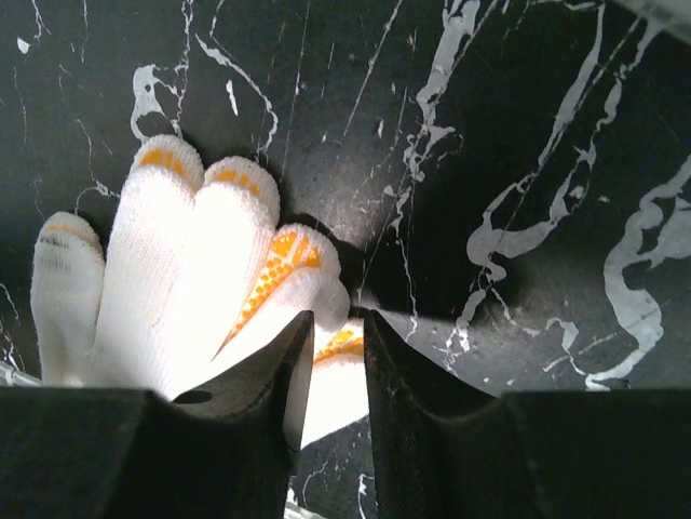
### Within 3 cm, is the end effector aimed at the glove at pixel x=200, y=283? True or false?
false

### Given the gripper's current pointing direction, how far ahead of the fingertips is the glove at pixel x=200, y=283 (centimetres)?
1.5 cm

